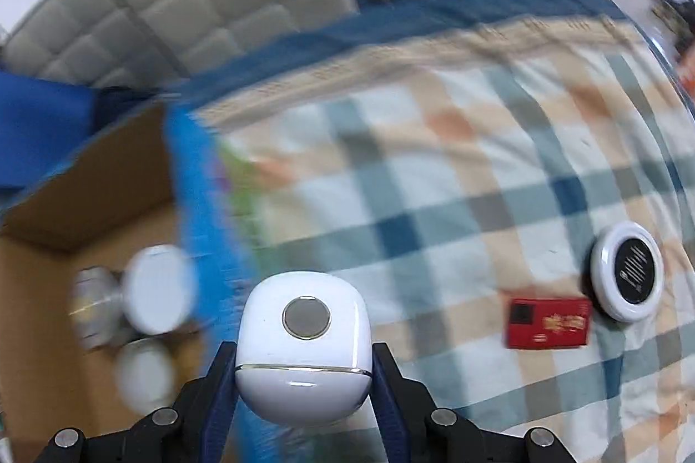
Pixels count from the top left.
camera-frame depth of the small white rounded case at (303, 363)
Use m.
about 0.103 meters
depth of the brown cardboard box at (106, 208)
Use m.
about 0.248 meters
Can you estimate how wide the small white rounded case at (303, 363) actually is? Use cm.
about 4.3 centimeters
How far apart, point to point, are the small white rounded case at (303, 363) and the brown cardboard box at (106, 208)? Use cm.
about 22.8 centimeters
